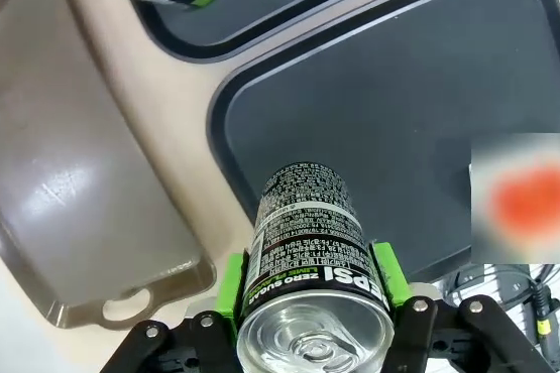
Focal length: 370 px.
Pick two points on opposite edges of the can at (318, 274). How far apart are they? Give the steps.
Physical size ≈ 4.4 cm
Edge pixels: (246, 274), (377, 274)
Size in pixels = 377 - 246 = 131 px
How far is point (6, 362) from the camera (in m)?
0.508
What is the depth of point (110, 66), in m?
0.304
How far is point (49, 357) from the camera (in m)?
0.462
